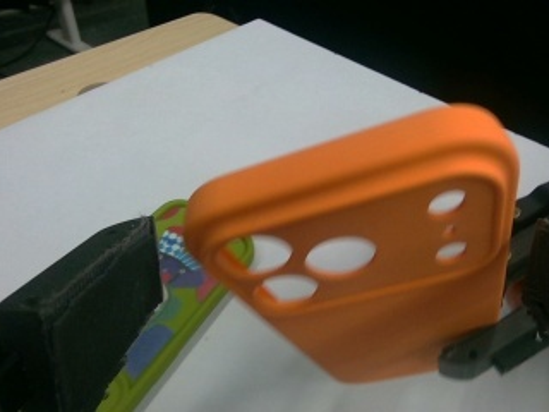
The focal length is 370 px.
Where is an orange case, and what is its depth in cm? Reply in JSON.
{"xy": [361, 186], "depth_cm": 6.9}
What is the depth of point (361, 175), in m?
0.07
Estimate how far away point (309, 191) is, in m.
0.07
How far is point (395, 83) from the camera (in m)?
0.47
